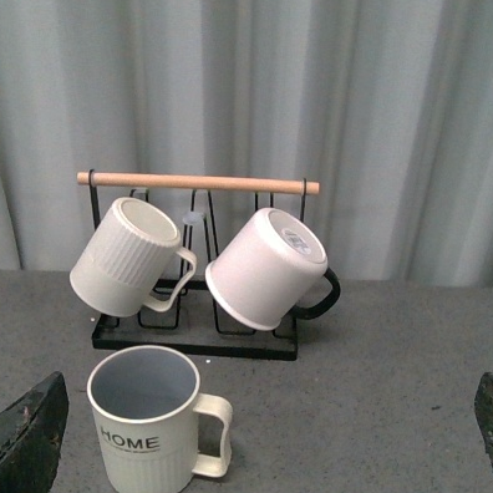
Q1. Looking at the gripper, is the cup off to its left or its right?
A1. left

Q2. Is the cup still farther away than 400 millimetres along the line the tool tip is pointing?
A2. no

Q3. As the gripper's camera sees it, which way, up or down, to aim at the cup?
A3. down

